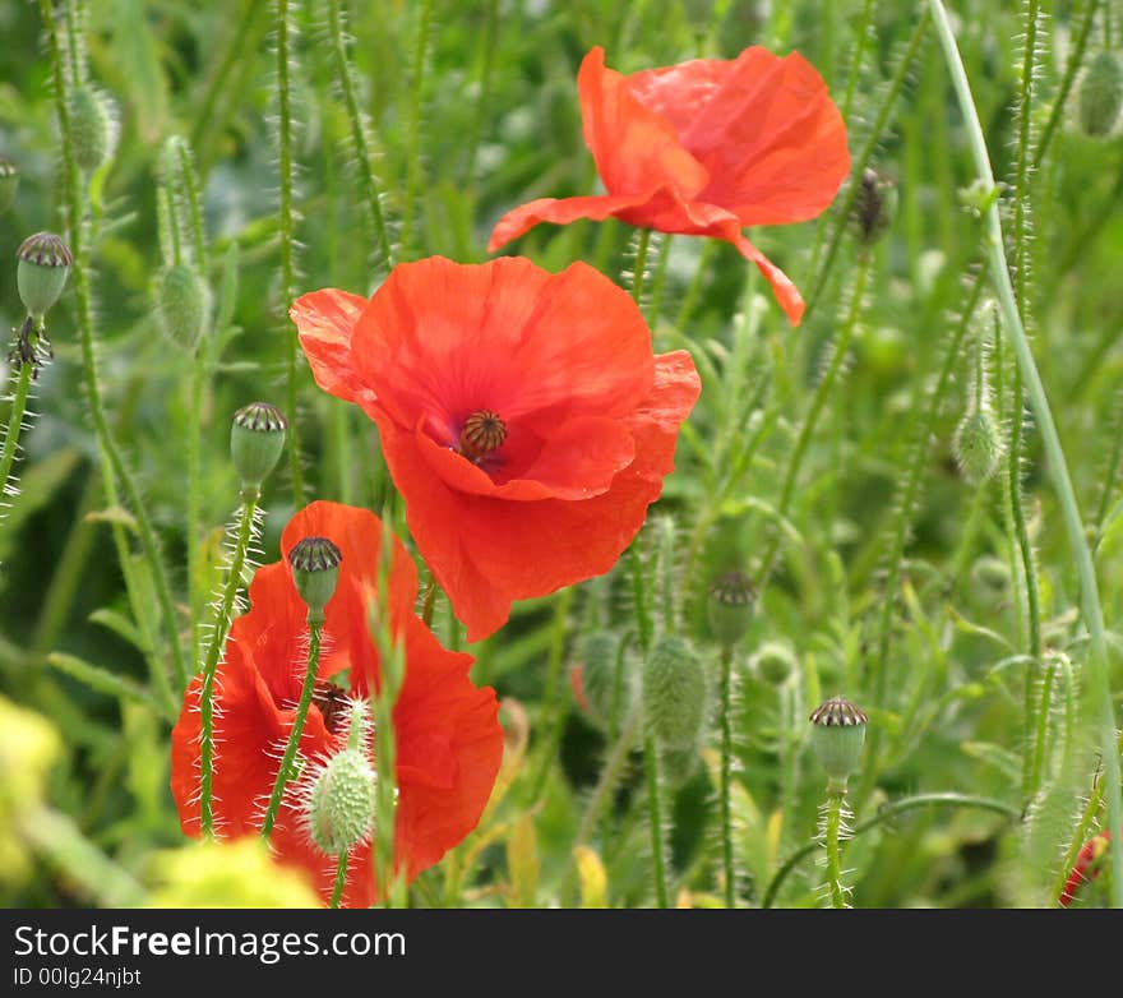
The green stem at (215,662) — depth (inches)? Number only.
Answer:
16.5
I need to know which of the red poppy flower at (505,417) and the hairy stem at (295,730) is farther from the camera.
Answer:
red poppy flower
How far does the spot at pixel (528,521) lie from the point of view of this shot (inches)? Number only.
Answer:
17.7
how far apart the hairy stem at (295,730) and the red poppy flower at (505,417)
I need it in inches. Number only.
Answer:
3.5
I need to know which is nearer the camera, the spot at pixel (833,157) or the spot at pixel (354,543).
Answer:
spot at pixel (354,543)
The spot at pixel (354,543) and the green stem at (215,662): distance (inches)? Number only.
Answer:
1.3
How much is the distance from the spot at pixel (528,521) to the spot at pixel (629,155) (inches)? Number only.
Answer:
3.2
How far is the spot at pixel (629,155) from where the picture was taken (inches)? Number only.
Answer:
19.2
